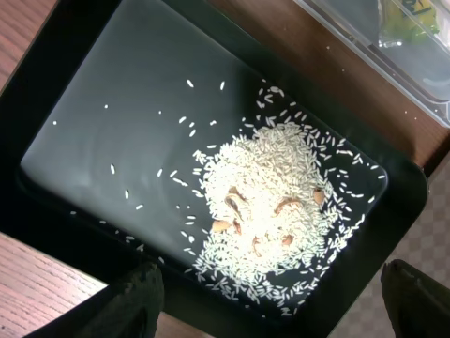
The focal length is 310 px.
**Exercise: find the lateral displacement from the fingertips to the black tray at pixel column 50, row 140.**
156 mm left, more or less.

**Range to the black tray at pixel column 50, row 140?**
Approximately 214 mm.

